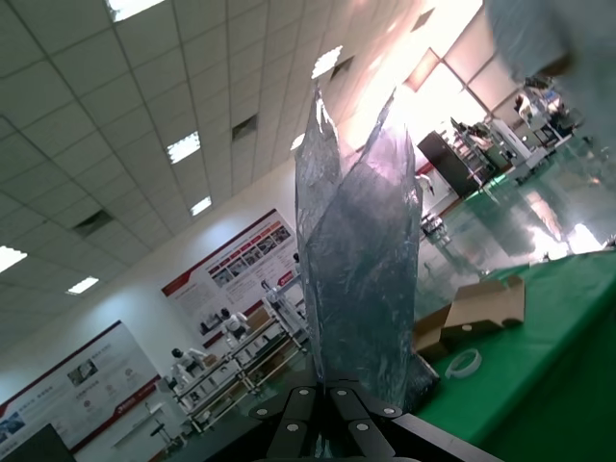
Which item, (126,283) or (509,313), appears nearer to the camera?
(509,313)

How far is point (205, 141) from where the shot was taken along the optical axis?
584.0 centimetres

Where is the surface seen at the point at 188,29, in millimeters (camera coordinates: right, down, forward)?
(-1174, -2003, 3749)

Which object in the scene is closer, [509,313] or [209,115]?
[509,313]

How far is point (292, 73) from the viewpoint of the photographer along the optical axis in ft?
19.20

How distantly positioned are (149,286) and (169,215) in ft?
5.38

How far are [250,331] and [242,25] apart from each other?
192.99 inches

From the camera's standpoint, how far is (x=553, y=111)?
5.83 metres

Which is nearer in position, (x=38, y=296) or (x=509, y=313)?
(x=509, y=313)

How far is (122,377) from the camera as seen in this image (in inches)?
268.39

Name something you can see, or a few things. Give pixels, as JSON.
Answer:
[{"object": "empty bag", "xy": [358, 279]}]

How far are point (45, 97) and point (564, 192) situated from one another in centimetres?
546.0

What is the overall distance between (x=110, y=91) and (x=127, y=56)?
0.44m

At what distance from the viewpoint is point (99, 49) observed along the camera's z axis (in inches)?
129.52

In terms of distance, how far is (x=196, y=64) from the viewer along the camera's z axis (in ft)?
14.03

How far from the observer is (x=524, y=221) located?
441.6 centimetres

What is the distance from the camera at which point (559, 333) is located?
79.8cm

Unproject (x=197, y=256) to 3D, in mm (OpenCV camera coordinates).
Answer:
(-2295, 578, 8053)
